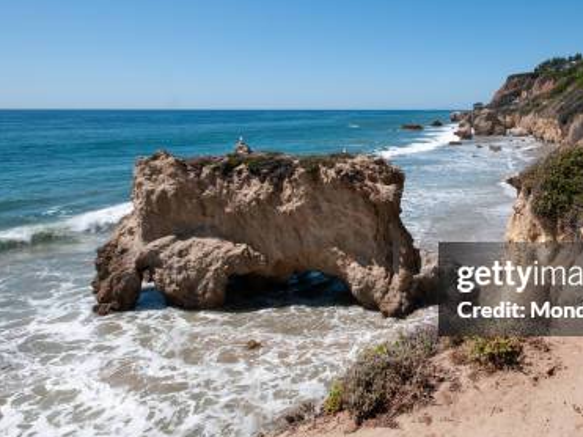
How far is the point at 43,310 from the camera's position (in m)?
12.8

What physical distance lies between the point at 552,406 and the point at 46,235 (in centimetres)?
1943

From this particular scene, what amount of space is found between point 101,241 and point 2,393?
33.5 ft

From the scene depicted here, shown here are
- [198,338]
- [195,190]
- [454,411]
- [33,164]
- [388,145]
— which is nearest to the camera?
[454,411]

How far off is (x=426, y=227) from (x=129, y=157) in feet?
117

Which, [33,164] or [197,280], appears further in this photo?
[33,164]

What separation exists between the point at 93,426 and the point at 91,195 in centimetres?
2200

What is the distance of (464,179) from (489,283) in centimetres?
1946

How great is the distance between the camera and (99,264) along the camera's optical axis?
1257 cm

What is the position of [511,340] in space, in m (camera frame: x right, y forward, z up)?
(2.90, 5.71, -1.60)

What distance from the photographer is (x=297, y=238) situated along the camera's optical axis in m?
11.7

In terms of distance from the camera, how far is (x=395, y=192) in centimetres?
1080

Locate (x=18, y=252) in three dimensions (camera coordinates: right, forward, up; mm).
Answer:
(-9810, 18110, -1137)

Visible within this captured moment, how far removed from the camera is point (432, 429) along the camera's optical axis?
5.00m

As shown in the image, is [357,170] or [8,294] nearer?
[357,170]

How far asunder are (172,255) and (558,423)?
9.71 m

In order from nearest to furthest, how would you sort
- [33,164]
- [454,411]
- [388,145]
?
1. [454,411]
2. [33,164]
3. [388,145]

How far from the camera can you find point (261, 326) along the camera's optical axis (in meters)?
10.7

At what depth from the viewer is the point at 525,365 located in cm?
547

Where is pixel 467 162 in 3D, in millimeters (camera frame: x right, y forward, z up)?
(14209, 34437, 4488)

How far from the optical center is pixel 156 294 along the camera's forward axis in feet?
42.9

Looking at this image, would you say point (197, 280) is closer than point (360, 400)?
No

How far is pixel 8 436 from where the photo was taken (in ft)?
26.5
